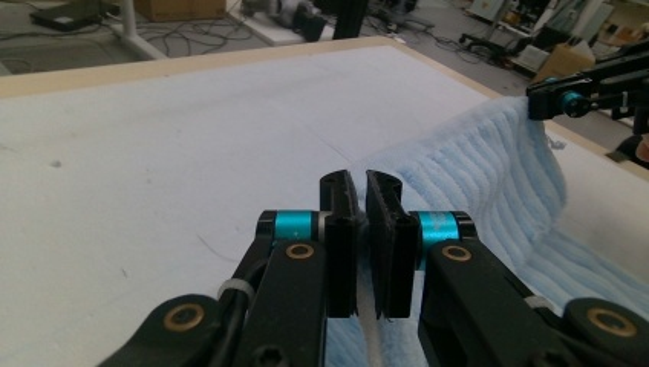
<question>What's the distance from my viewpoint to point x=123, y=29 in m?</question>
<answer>1.639</answer>
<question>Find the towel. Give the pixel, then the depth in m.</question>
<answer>x=475, y=176, 0.203 m</answer>
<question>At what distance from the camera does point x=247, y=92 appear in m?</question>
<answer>0.344</answer>
